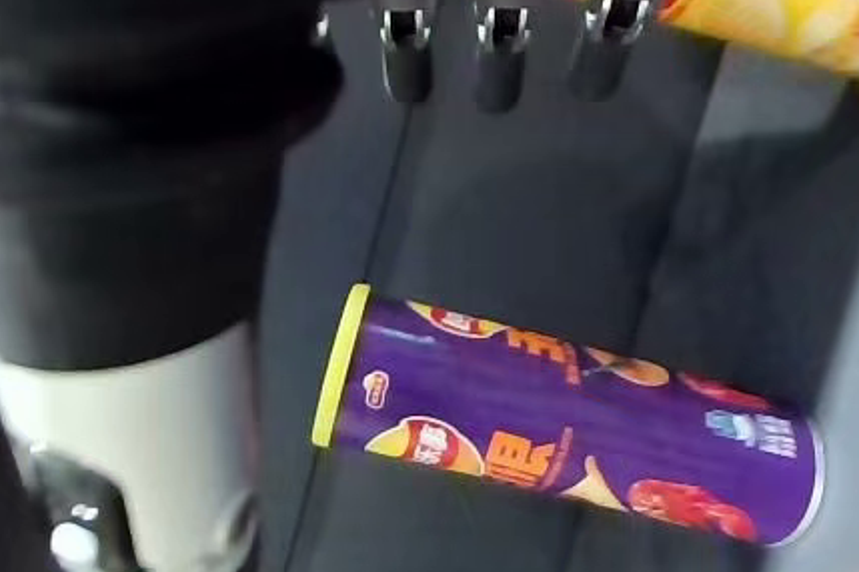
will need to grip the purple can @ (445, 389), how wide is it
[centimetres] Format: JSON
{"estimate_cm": 5.5}
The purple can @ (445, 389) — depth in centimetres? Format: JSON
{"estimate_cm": 20.9}
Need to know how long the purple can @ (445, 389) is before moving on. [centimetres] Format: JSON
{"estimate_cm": 18.9}
